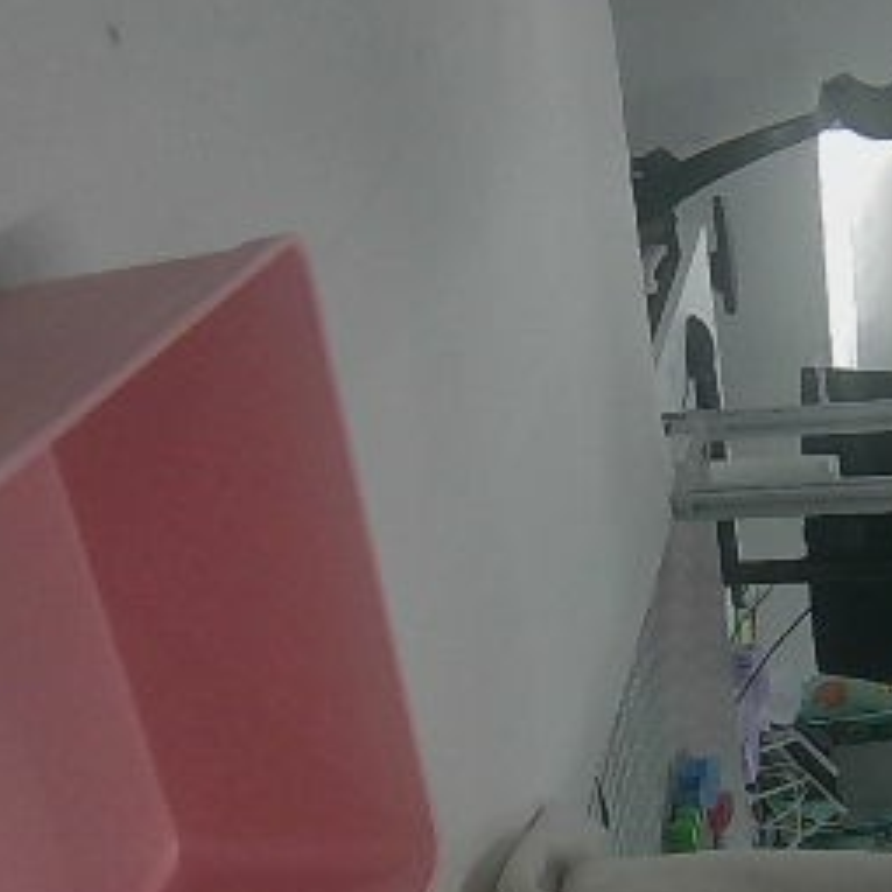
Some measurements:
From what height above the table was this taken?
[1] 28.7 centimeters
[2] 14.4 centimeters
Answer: [1] 28.7 centimeters
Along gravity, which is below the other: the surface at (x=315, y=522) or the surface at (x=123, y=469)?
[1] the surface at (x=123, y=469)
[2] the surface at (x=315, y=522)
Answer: [1] the surface at (x=123, y=469)
